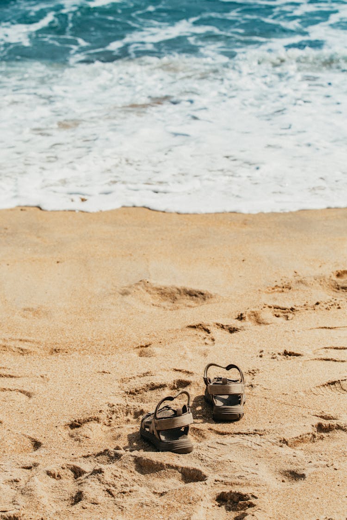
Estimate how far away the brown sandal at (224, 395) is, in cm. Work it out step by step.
Opposite edges: (228, 364), (228, 421)
Physical span ≈ 27.1 cm
Span in the image = 421 - 364 = 57 px
Focal length ≈ 470 px
Distance from the camera = focal length * physical span / span in the image = 470 * 27.1 / 57 = 223.5 cm
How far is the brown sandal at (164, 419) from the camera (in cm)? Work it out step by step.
Opposite edges: (182, 390), (182, 454)
Physical span ≈ 27.8 cm
Span in the image = 454 - 390 = 64 px
Distance from the camera = focal length * physical span / span in the image = 470 * 27.8 / 64 = 204.2 cm
